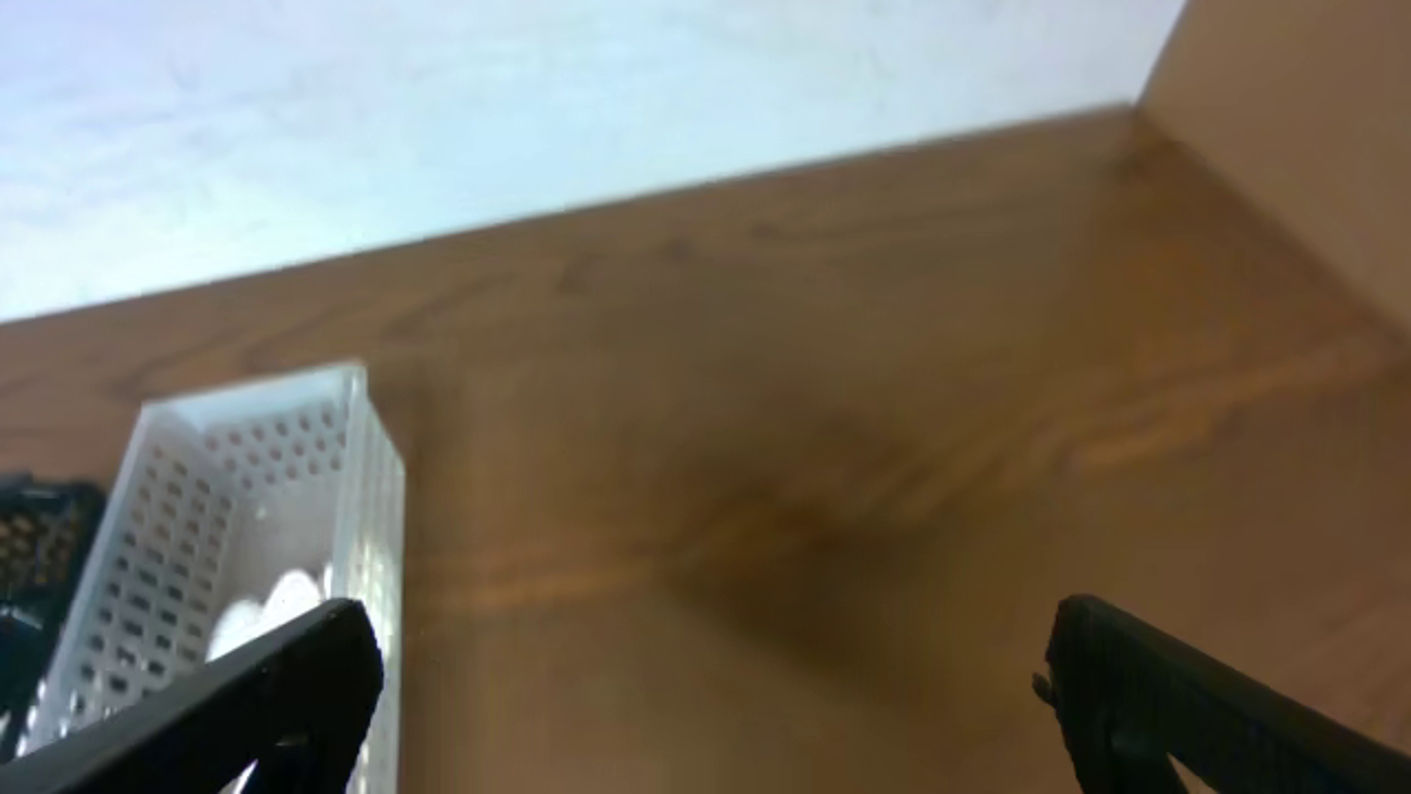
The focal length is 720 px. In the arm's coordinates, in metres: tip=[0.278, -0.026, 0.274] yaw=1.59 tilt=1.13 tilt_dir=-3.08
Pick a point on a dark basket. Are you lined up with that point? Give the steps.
Dark basket: at (51, 510)
Where the gripper would land if it went straight down: below the picture
Gap right in the picture: about -0.353 m
Gap up in the picture: about 0.153 m
Picture right, in the arm's axes = (cos(yaw), sin(yaw)) = (cos(1.59), sin(1.59)) = (-0.019, 1.000)
Picture up, in the arm's axes = (-sin(yaw), cos(yaw)) = (-1.000, -0.019)
Move = gap right * picture right + gap up * picture up = -0.353 * (-0.019, 1.000) + 0.153 * (-1.000, -0.019) = (-0.146, -0.356) m
New position = tip + move = (0.278, -0.026) + (-0.146, -0.356) = (0.132, -0.382) m
Length of the move = sqrt((-0.146)^2 + (-0.356)^2) = 0.385 m
Lined up (within 0.02 m)? 0.385 >= 0.02, so no
